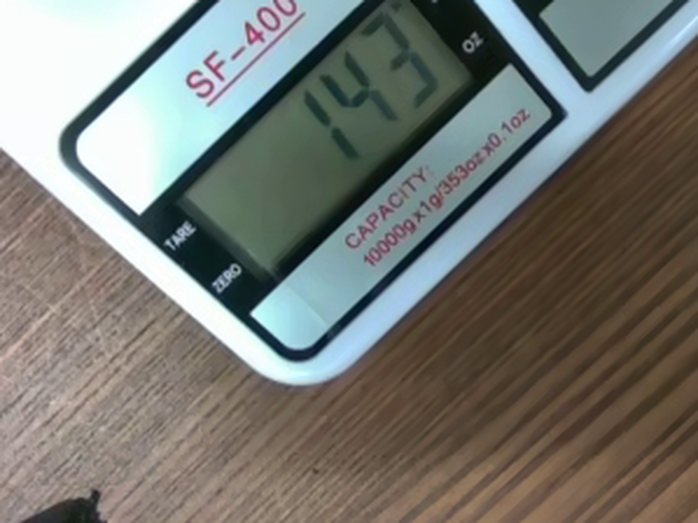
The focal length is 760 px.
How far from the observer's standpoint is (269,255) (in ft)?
0.450

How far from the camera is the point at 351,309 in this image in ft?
0.458

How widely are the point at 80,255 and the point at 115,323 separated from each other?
0.015m

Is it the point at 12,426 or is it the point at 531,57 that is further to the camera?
the point at 12,426

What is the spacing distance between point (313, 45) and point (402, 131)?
20mm

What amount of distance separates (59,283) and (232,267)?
0.041m

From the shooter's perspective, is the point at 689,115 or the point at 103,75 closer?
the point at 103,75

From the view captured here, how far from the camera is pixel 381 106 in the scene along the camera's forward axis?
0.132m

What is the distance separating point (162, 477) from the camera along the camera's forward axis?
16.3 centimetres

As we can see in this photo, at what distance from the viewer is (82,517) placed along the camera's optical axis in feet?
0.317

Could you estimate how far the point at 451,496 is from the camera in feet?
0.534

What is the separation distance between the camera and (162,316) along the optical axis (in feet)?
0.520

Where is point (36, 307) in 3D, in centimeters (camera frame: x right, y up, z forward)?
(-6.0, -0.9, 15.9)

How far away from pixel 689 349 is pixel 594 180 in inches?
1.71

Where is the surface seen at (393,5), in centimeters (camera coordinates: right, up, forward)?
(0.8, 4.3, 12.9)

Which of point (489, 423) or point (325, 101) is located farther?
point (489, 423)

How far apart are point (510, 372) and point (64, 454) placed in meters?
0.092

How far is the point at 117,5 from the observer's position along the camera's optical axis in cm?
12.7

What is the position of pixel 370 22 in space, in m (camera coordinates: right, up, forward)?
(0.004, 0.040, 0.129)

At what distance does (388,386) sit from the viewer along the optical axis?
0.160 metres

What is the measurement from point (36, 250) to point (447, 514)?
99 mm
